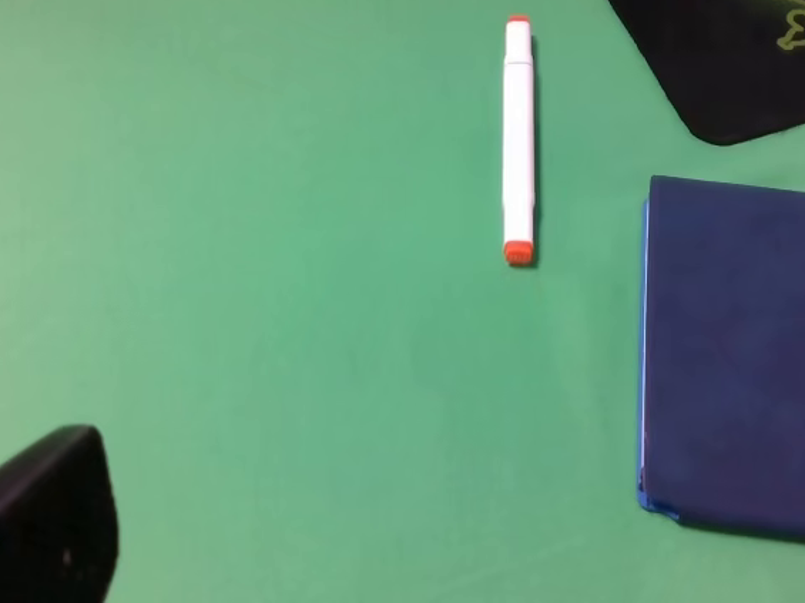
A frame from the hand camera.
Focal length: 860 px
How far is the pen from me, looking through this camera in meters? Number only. 0.429
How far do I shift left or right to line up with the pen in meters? right: 0.041
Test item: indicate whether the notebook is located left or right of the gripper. right
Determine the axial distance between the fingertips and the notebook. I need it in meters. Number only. 0.225
